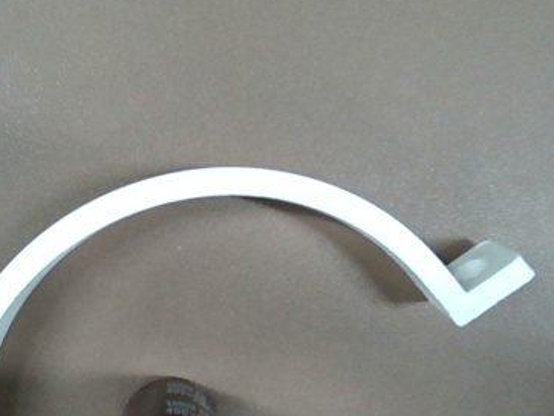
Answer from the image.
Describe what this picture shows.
A white curved strip with a bent, angled end lies on a plain brownish surface, with part of a dark rounded object visible at the bottom edge.
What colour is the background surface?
Greyish brown
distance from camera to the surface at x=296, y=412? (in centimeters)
18.0 centimetres.
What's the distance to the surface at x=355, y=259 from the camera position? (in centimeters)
18.3 centimetres.
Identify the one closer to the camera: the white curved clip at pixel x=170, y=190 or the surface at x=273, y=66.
The white curved clip at pixel x=170, y=190.
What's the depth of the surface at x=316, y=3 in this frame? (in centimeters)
18.1 centimetres.
